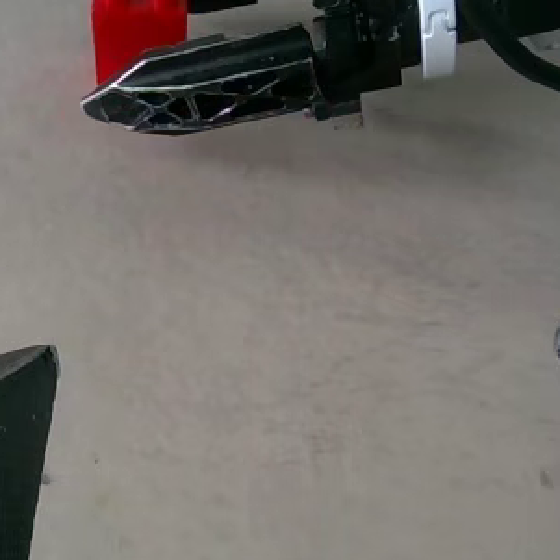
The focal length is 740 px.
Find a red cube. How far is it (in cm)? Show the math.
Position in the image: (141, 13)
Opposite edges: (89, 20), (186, 20)
Apparent size = 186 - 89 = 97 px
Actual size ≈ 3.2 cm
Distance from the camera = focal length * actual size / apparent size = 740 * 3.2 / 97 = 24.4 cm
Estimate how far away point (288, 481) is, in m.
0.177
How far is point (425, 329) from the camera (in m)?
0.212
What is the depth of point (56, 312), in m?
0.204
